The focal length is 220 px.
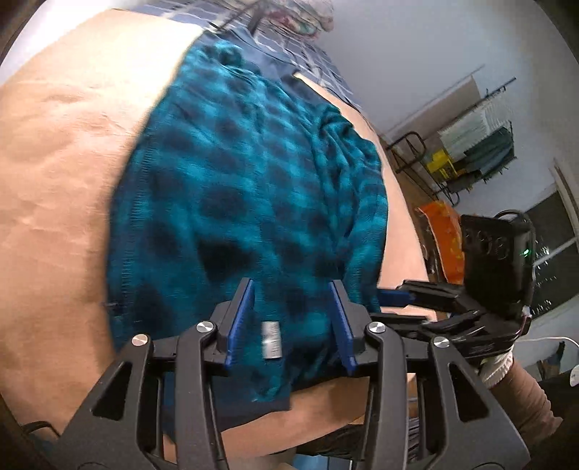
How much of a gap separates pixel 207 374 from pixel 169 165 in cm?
17.3

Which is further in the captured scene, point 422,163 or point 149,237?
point 422,163

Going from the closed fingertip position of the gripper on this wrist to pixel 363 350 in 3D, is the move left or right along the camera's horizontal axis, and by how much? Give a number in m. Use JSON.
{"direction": "right", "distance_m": 0.028}

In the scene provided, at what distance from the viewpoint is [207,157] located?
0.20 metres

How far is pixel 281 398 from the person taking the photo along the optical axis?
5.28 inches

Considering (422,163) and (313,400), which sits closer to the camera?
(313,400)

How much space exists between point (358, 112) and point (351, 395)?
855mm

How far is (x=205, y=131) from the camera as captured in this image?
214 mm

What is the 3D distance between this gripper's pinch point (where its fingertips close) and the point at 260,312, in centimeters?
5.3

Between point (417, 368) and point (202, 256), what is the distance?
0.16 meters

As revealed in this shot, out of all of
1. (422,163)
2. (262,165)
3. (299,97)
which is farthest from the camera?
(422,163)

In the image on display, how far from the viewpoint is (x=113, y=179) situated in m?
0.16

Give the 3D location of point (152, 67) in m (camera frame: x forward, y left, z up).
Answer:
(0.238, 0.222, 0.264)

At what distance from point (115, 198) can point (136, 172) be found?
0.03 meters

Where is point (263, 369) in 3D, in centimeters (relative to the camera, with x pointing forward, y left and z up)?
(14.3, 1.9, -10.4)

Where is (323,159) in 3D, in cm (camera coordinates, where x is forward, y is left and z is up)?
(34.2, -5.4, 11.1)

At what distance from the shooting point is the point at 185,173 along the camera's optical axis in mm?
179

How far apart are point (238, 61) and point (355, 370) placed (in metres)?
0.44

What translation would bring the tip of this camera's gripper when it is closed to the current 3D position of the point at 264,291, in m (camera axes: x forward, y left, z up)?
(0.047, 0.020, -0.016)

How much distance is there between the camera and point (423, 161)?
2043 millimetres

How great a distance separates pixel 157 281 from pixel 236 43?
20.10 inches

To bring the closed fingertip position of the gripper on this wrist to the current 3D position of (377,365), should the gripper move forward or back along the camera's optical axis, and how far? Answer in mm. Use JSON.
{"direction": "back", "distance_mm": 70}

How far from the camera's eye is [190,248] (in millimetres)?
158

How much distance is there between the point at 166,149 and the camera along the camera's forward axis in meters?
0.18

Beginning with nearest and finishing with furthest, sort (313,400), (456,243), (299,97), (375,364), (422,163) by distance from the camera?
(375,364) < (313,400) < (299,97) < (456,243) < (422,163)

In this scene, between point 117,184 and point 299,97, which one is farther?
point 299,97

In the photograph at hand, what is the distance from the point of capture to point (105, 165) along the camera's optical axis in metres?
0.16
